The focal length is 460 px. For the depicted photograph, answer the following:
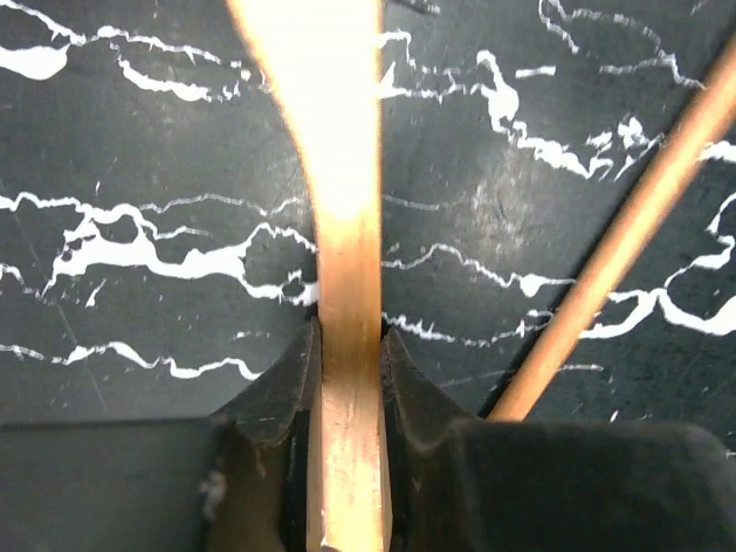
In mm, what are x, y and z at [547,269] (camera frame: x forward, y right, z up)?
(147, 57, 2)

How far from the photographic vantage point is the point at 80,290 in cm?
14.8

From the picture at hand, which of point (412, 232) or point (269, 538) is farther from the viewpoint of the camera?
point (412, 232)

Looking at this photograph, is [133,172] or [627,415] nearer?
[133,172]

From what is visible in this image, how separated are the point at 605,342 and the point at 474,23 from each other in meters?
0.108

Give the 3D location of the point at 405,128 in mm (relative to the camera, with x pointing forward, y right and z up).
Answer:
(136, 11, 44)

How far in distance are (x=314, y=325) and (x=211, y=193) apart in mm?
52

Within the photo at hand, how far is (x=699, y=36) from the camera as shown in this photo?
131 mm

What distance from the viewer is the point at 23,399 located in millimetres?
158

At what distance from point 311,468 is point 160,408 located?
9.1 centimetres

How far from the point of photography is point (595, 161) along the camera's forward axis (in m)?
0.139

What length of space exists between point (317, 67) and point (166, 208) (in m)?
0.063

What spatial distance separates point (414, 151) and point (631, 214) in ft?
0.224

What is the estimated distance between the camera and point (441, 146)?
0.138m

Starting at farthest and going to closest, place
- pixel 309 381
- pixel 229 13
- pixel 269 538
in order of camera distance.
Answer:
pixel 229 13
pixel 309 381
pixel 269 538

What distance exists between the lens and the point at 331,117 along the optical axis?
0.438ft

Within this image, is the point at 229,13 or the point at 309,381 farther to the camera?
the point at 229,13

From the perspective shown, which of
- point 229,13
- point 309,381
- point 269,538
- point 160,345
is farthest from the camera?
point 160,345

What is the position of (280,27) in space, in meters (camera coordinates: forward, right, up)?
(0.129, -0.025, 0.071)

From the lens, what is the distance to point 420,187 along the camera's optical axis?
141 millimetres

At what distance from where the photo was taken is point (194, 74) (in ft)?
0.434

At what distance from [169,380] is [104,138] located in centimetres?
8.1

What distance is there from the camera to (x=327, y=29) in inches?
5.08
